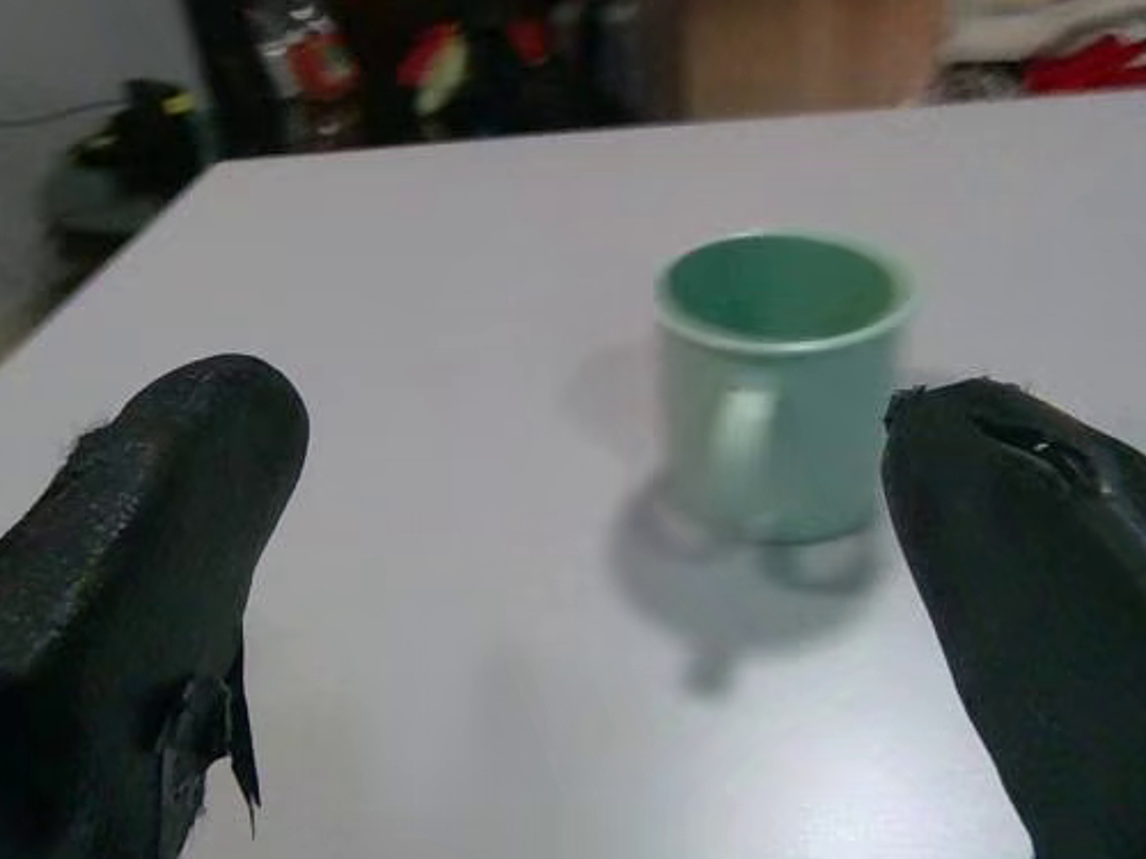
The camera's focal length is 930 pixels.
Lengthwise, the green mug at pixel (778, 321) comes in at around 10.3 cm.
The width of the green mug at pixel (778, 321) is 7.2 cm.
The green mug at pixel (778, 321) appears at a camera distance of 32.3 cm.
